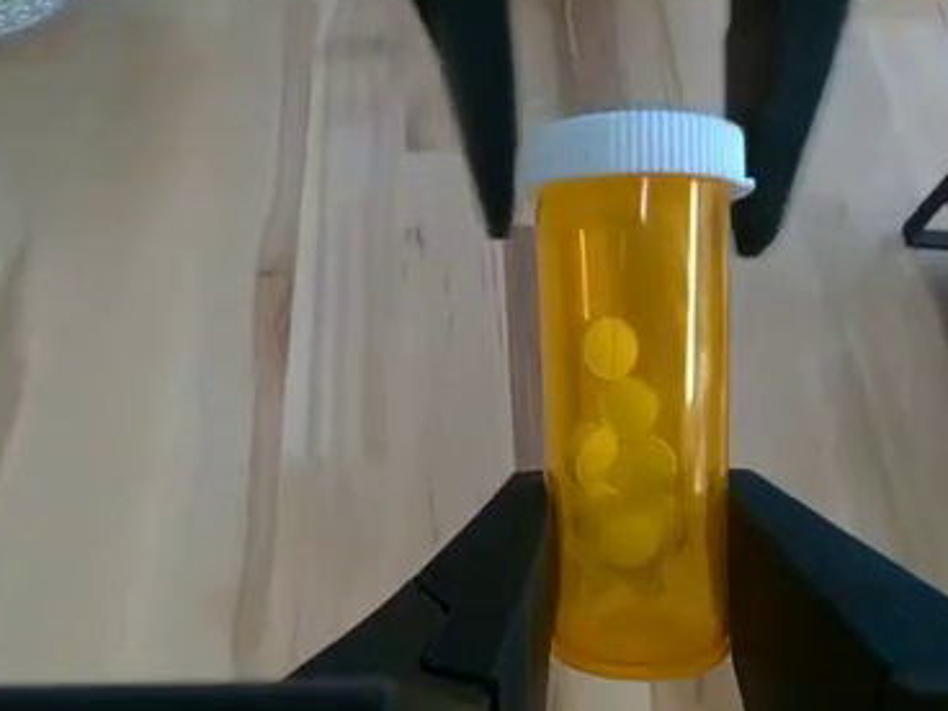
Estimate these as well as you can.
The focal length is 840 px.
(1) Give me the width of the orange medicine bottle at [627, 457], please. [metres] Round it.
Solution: 0.02 metres.
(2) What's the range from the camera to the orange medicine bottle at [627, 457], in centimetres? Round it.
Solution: 10 centimetres.
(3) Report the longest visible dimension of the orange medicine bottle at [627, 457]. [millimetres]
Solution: 65 millimetres.
